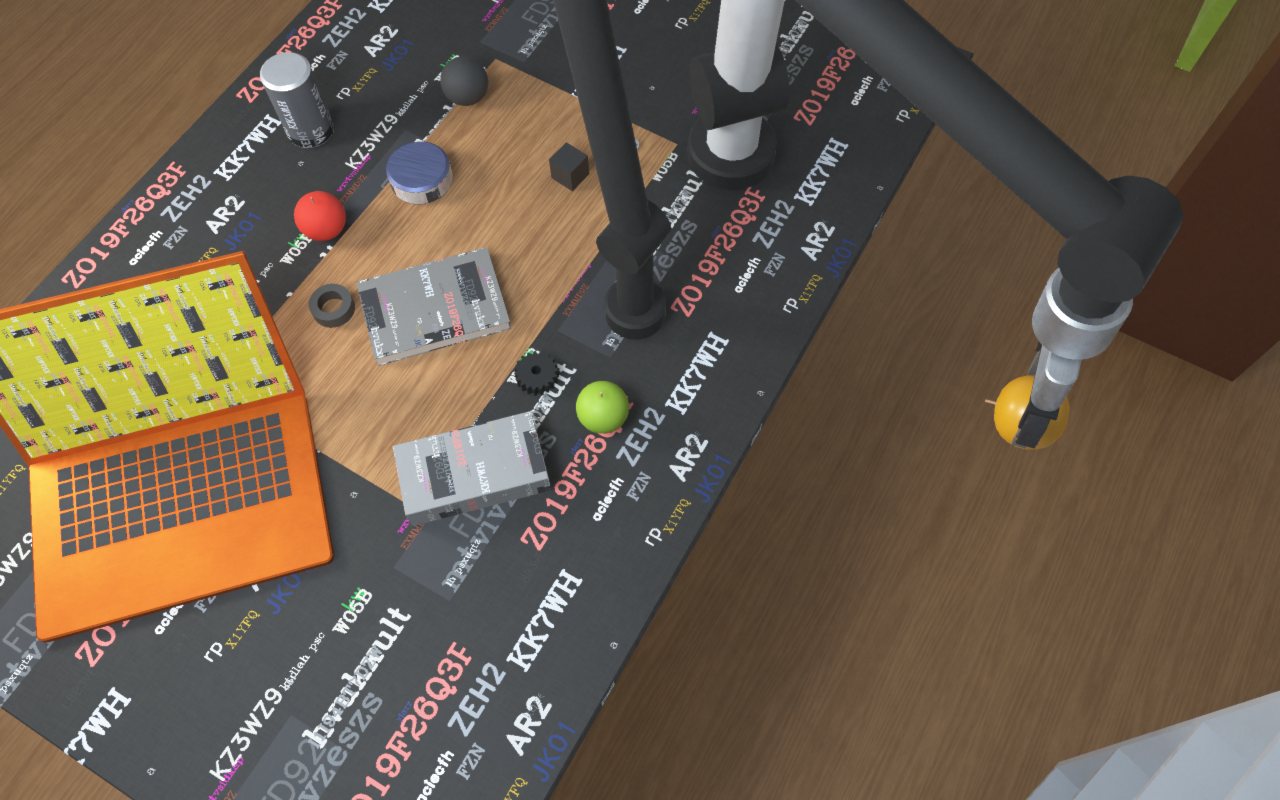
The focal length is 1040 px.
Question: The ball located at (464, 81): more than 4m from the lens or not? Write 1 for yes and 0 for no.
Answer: 0

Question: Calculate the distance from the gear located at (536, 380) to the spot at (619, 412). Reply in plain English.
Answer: I'd say 0.12m.

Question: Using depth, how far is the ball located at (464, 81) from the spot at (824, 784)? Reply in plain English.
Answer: ~1.31m

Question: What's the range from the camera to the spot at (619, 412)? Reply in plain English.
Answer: Its depth is about 1.22m.

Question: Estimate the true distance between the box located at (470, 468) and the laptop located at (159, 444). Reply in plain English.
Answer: 0.38m

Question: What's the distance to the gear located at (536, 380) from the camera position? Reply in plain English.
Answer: The depth is 1.28m.

